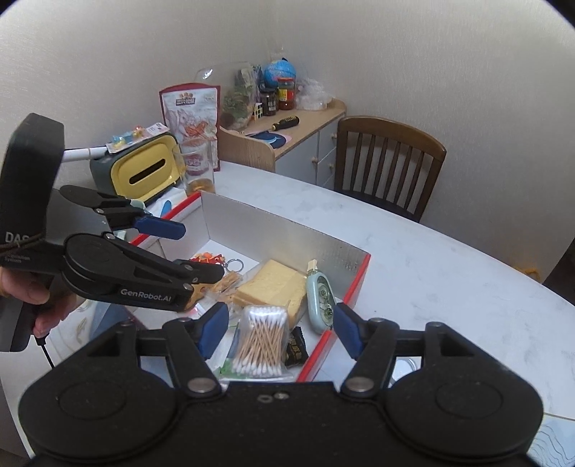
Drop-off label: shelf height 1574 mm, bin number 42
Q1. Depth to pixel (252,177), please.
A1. Pixel (252,177) has a depth from the camera of 639 millimeters.

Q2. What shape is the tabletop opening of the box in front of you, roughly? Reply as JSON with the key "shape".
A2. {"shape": "rectangular"}

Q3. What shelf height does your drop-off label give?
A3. 1574 mm

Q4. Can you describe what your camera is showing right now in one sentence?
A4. A black gripper reaches over a white table holding an open box of assorted items, with a dark wooden chair and a cluttered wooden cabinet behind it.

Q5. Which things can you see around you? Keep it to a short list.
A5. Box of items, table, chair, cabinet, jars, plastic bags

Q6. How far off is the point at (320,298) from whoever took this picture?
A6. The range from the camera to the point at (320,298) is 333 millimeters.

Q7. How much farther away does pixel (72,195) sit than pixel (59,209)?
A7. The depth offset of pixel (72,195) relative to pixel (59,209) is 30 millimeters.

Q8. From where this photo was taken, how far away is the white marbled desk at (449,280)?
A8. Looking through the camera, the white marbled desk at (449,280) is about 399 millimeters away.

